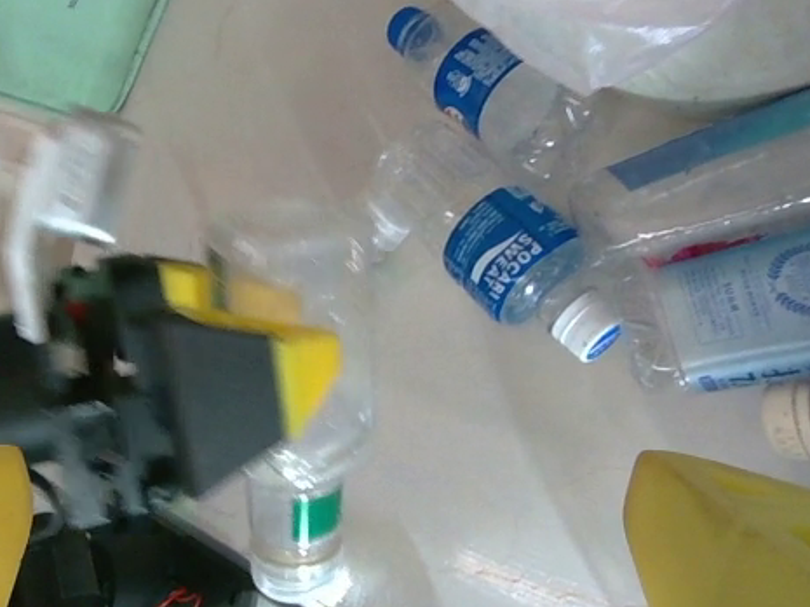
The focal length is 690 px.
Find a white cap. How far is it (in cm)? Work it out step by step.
Pixel: (587, 328)
Edges: (567, 348), (609, 306)
Apparent span = sqrt((609 - 567)**2 + (348 - 306)**2) = 59 px
True span ~ 2.8 cm
Distance from the camera = focal length * true span / apparent span = 690 * 2.8 / 59 = 32.7 cm
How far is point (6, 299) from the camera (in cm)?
75.6
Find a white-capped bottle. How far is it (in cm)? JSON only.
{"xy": [506, 245], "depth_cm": 33.9}
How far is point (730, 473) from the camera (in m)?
0.083
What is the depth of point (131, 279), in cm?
24.9
